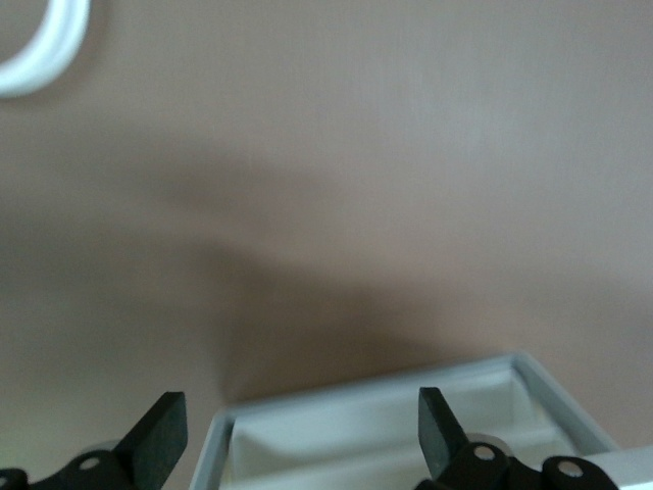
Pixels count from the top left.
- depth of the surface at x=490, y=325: 34.7 centimetres
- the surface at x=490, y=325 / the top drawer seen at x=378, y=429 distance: 13.4 centimetres
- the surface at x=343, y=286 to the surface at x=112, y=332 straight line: 20.1 centimetres
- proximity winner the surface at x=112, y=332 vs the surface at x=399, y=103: the surface at x=399, y=103
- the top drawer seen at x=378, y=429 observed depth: 34.3 centimetres
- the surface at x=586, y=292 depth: 33.9 centimetres
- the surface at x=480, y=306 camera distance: 34.0 centimetres
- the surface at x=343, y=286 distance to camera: 33.0 centimetres
